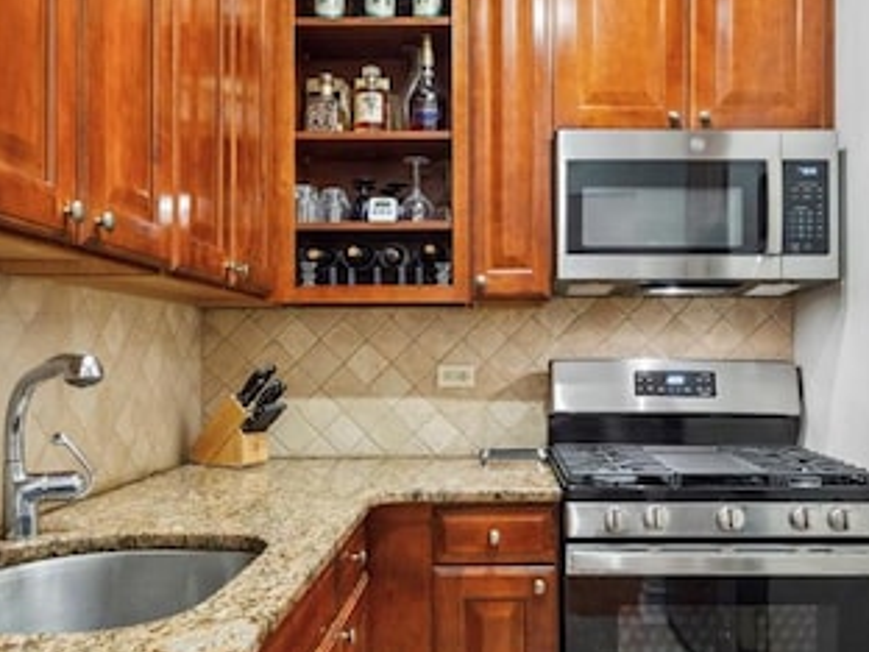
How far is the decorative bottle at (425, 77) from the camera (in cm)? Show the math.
Opposite edges: (423, 36), (432, 130)
Actual size ≈ 28.3 cm
Size in the image = √((432 - 423)² + (130 - 36)²) = 94 px
Focal length ≈ 840 px
Distance = focal length × actual size / size in the image = 840 × 28.3 / 94 = 252.9 cm
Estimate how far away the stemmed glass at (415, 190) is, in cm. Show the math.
Opposite edges: (415, 156), (418, 222)
Actual size ≈ 19.9 cm
Size in the image = √((418 - 415)² + (222 - 156)²) = 66 px
Distance = focal length × actual size / size in the image = 840 × 19.9 / 66 = 253.3 cm
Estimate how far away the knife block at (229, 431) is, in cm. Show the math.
Opposite edges: (191, 444), (269, 444)
Actual size ≈ 22.6 cm
Size in the image = 269 - 191 = 78 px
Distance = focal length × actual size / size in the image = 840 × 22.6 / 78 = 243.4 cm
